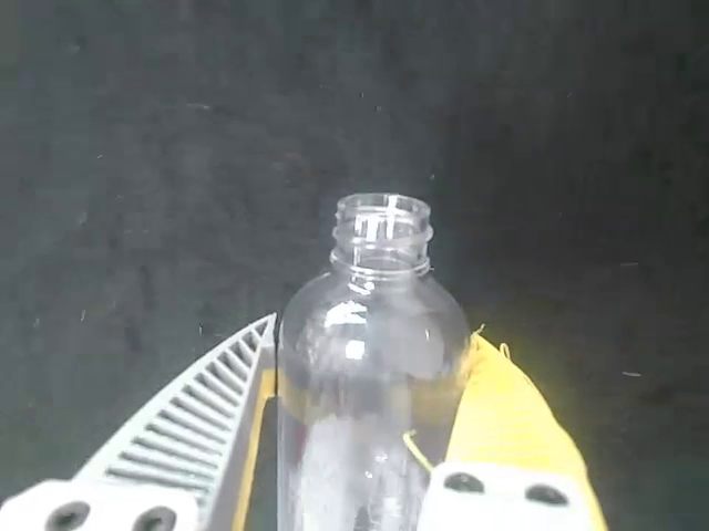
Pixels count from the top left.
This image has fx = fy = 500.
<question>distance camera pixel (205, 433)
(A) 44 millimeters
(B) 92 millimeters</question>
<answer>(B) 92 millimeters</answer>
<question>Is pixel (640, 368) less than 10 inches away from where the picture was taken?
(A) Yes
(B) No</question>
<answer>(A) Yes</answer>
